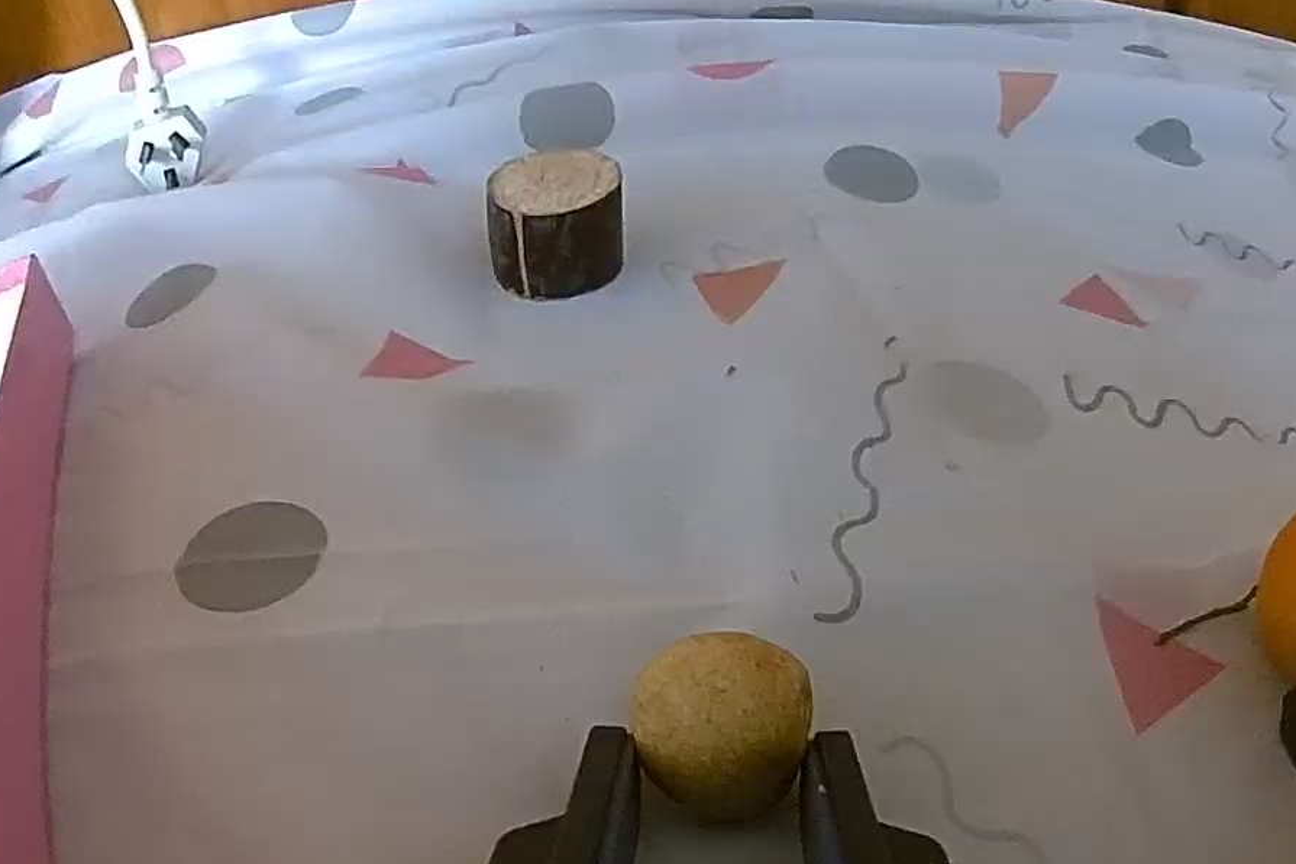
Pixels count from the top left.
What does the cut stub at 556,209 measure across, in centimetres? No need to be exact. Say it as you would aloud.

Three centimetres

